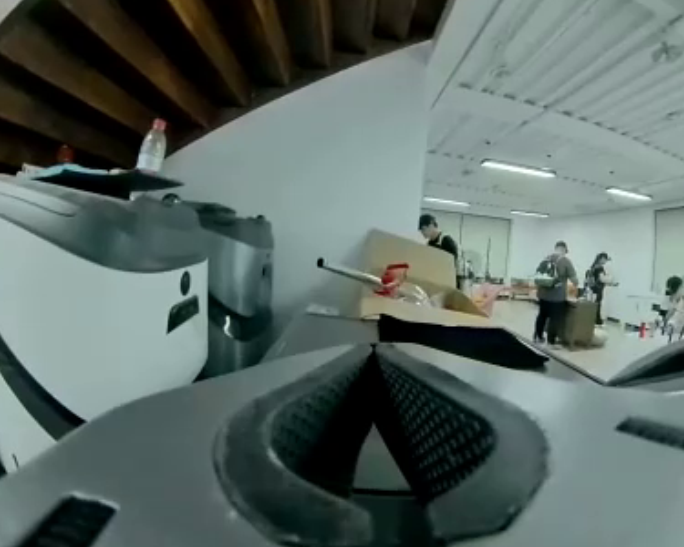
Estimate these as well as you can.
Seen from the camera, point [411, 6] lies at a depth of 1.00 metres.
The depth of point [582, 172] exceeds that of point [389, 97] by 1.62 metres.
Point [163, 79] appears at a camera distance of 0.93 metres.
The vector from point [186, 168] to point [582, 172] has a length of 4.92 metres.
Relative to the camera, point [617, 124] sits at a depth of 1.80 metres.
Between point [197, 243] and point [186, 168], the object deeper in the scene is point [186, 168].
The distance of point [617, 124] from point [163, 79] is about 3.89 metres.
